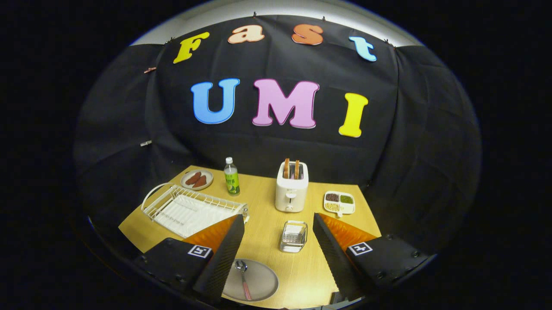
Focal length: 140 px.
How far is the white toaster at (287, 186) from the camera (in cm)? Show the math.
Real size ~ 11.1 cm
Edge pixels: (276, 185), (307, 188)
Apparent size = sqrt((307 - 276)**2 + (188 - 185)**2) = 31 px
Depth = focal length * real size / apparent size = 140 * 11.1 / 31 = 50.1 cm
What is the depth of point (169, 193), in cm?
48.1
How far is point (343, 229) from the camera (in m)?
0.098
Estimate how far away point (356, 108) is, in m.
0.672
